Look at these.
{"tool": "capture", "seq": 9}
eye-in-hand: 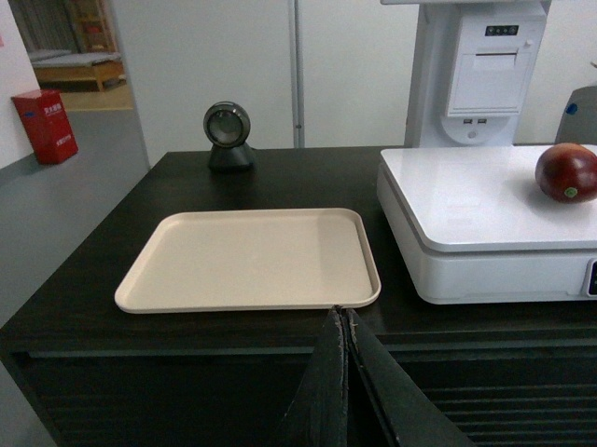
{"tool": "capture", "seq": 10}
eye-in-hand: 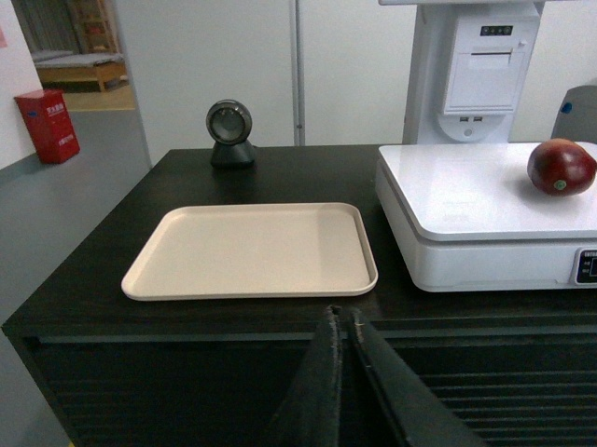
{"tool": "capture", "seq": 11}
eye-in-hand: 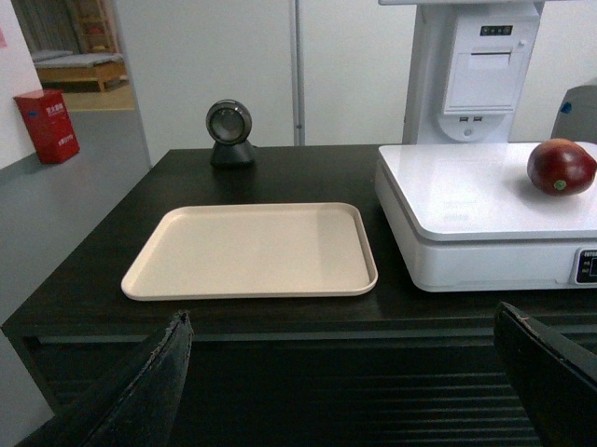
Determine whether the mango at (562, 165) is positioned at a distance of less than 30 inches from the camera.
Yes.
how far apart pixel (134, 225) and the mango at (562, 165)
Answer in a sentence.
I get 22.9 inches.
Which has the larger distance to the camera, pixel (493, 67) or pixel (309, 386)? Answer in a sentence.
I think pixel (493, 67).
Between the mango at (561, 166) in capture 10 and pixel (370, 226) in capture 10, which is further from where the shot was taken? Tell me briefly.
Pixel (370, 226) in capture 10, I'd say.
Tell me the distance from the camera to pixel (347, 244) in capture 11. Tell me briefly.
Around 20.5 inches.
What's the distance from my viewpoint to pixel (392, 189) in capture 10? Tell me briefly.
Depth: 20.3 inches.
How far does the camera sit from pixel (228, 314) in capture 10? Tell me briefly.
Roughly 16.3 inches from the viewpoint.
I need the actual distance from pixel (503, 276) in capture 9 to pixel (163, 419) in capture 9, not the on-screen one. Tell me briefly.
approx 16.1 inches
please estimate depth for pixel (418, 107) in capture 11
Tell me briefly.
26.3 inches or so.
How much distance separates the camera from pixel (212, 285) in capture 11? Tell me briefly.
17.9 inches, roughly.
